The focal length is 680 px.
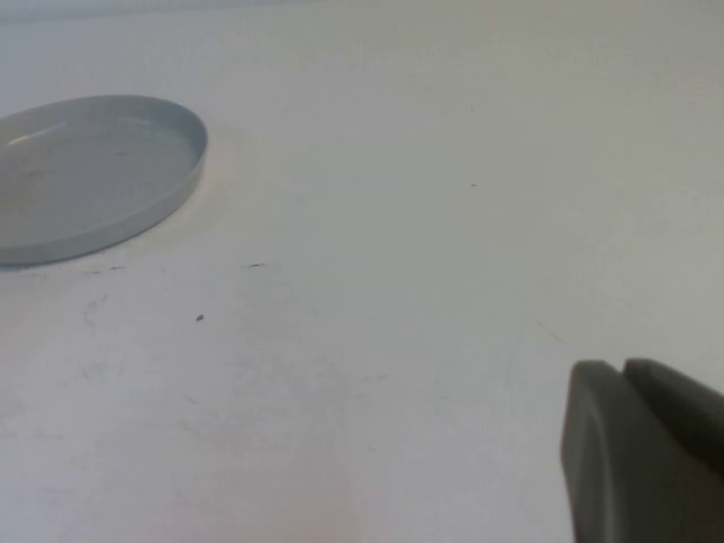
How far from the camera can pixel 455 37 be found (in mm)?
630

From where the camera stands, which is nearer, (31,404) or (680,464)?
(680,464)

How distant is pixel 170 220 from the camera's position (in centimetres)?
42.5

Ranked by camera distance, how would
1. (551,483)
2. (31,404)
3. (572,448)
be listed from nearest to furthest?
(572,448), (551,483), (31,404)

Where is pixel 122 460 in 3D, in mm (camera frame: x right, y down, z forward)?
(-99, 73, 288)

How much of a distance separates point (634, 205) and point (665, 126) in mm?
107

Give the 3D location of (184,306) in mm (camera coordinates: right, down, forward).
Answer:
(-92, 10, 361)

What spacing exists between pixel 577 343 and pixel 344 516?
13.9 centimetres

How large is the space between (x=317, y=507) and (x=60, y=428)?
12.3cm

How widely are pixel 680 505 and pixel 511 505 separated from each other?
19.9 centimetres

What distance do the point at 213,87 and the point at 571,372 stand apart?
399mm

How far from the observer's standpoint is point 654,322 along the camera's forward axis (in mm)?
332

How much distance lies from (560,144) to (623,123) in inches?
2.17

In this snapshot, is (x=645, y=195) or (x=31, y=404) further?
(x=645, y=195)

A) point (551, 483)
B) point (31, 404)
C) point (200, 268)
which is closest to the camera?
point (551, 483)

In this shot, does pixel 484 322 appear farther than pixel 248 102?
No

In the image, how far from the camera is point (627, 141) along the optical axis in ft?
1.529

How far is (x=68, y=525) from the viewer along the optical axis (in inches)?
10.46

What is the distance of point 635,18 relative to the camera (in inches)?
25.17

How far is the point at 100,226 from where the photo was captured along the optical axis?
39.6 centimetres

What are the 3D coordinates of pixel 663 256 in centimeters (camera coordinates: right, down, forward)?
(16.3, -1.6, 37.1)

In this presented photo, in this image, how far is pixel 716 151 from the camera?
1.478 feet

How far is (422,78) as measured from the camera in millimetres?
564
